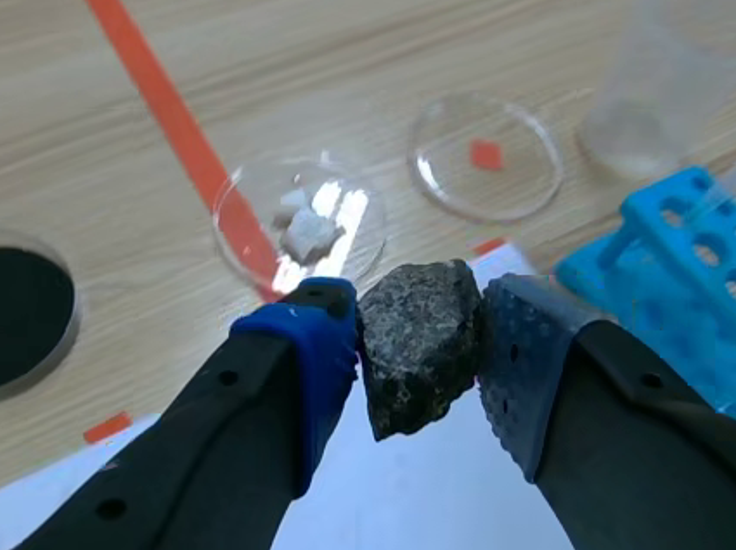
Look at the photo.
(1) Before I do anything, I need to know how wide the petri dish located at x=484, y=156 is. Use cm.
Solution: The petri dish located at x=484, y=156: about 9 centimetres.
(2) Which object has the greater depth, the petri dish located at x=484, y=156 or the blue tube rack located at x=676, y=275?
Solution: Looks like the petri dish.
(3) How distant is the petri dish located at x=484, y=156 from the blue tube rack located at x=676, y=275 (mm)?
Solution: Approximately 149 millimetres.
